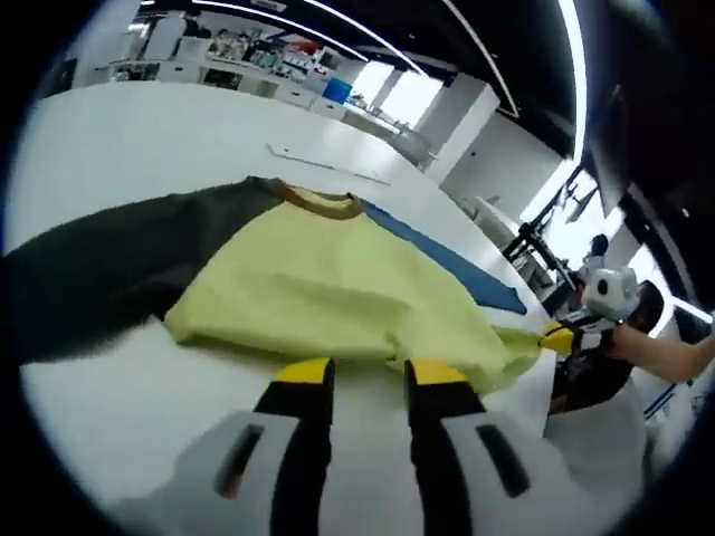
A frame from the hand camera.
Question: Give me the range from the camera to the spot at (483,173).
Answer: That's 452.8 cm.

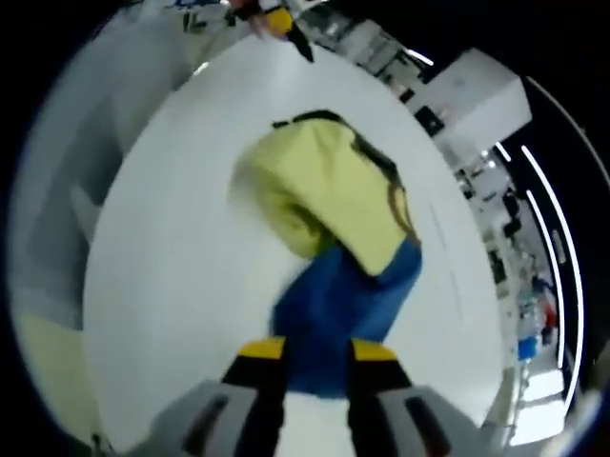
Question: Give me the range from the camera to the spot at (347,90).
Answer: That's 53.8 cm.

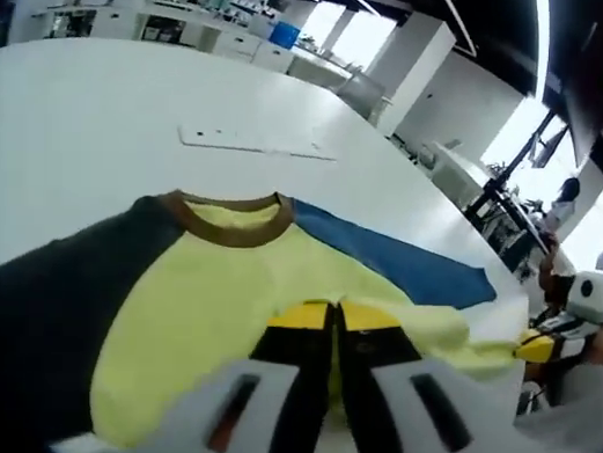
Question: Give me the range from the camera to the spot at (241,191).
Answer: That's 28.1 cm.

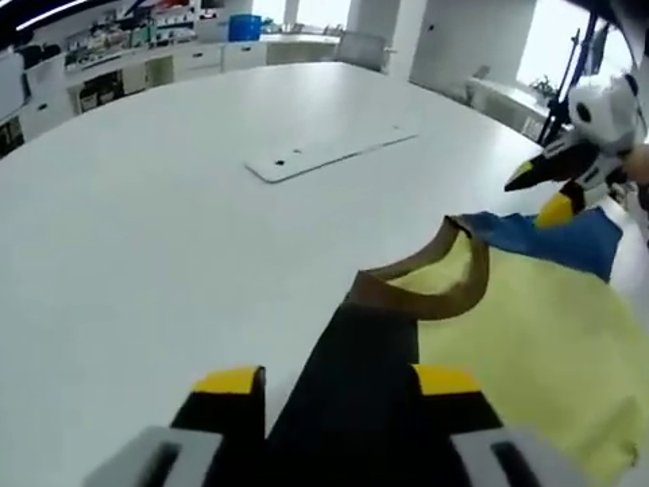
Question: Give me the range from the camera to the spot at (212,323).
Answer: That's 16.2 cm.

